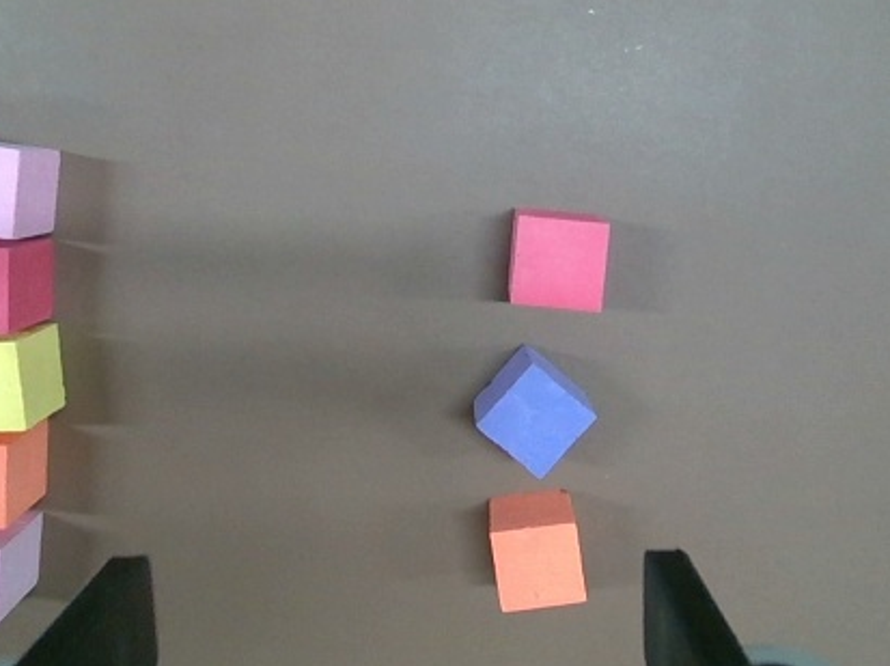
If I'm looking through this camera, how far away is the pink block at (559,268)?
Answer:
It's about 0.54 m away.
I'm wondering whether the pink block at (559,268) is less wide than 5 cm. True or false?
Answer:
False.
